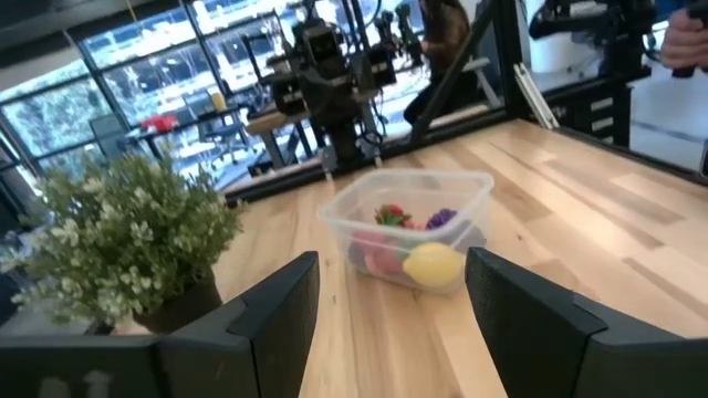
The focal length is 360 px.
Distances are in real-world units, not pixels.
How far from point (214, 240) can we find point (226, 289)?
178 mm

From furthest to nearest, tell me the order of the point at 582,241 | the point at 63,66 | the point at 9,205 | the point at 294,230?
the point at 63,66 > the point at 9,205 > the point at 294,230 > the point at 582,241

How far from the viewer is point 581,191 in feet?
1.433

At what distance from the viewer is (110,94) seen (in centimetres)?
343.4

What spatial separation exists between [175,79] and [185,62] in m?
0.187

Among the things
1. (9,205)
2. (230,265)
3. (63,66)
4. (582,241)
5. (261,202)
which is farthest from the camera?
(63,66)

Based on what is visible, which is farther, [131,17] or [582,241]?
[131,17]

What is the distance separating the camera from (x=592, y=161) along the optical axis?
1.624ft

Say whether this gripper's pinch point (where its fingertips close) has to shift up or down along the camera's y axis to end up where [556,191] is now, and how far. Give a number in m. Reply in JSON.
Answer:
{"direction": "up", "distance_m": 0.033}

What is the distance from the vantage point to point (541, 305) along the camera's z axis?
69mm

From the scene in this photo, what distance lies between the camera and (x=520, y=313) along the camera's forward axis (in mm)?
76

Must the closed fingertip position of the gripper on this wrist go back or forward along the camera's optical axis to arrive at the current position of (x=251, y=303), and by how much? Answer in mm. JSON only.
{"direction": "back", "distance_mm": 39}

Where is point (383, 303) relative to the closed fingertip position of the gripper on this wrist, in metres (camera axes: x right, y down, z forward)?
(0.016, 0.083, 0.255)

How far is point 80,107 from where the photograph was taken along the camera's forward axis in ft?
11.390

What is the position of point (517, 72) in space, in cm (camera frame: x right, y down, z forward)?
(30.9, -25.3, 69.0)

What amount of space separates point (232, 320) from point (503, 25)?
75.9 centimetres

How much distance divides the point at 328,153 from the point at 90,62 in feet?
12.468

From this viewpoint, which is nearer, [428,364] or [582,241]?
[428,364]

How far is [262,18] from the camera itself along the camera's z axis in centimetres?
336.1

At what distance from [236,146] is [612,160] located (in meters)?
3.396

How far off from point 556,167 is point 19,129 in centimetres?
470.0

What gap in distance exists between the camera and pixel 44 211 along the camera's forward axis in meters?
0.287

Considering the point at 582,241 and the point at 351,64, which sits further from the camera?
the point at 351,64

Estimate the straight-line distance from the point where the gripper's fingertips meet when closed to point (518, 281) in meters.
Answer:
0.039

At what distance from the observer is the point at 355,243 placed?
0.384 metres

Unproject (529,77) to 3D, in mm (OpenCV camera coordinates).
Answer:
(329, -239, 681)

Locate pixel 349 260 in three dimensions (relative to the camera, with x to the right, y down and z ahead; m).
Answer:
(-0.010, 0.067, 0.420)
